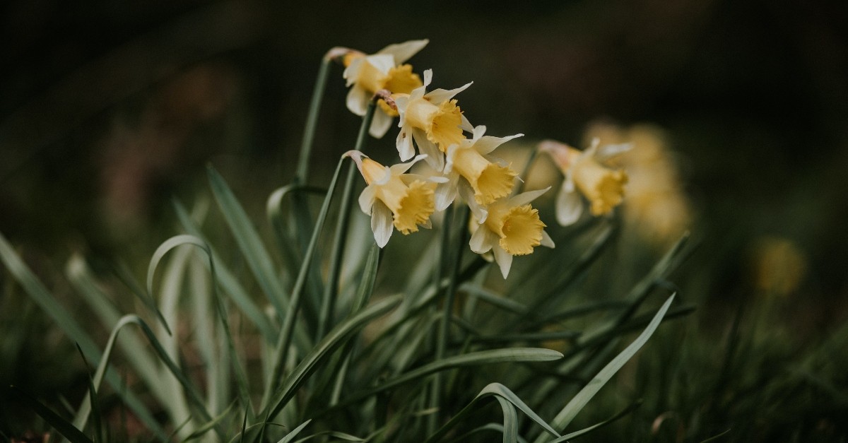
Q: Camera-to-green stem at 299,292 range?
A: The camera is 39.3 centimetres from the green stem at 299,292.
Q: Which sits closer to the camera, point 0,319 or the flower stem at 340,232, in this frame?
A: That's the flower stem at 340,232.
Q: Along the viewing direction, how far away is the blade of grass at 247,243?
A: Its depth is about 44.5 centimetres.
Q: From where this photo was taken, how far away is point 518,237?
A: The camera is 37.6 centimetres from point 518,237.
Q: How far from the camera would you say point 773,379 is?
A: Point 773,379 sits about 52.6 centimetres away.
